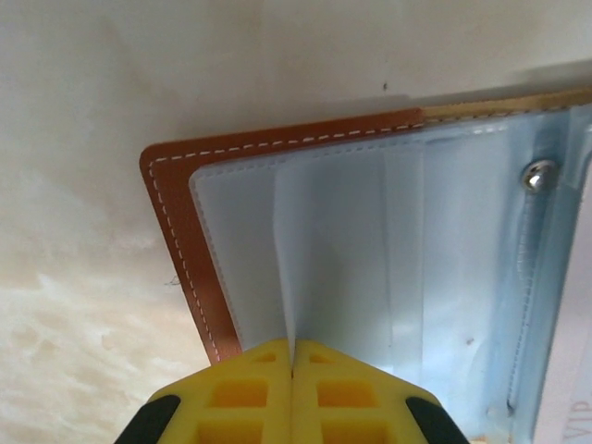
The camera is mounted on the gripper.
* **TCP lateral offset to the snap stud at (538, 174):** 1.9 in to the right
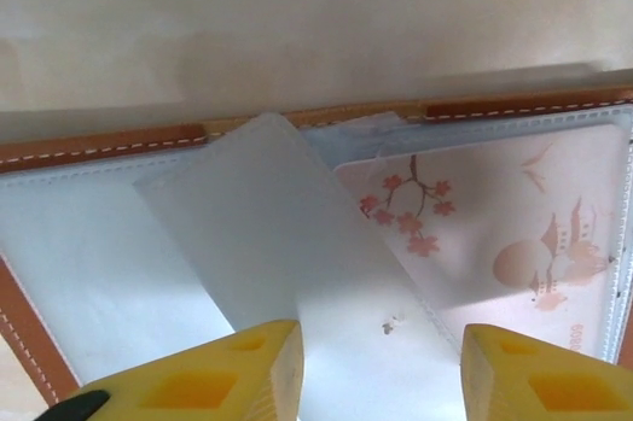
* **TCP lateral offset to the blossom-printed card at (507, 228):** 1.1 in to the right
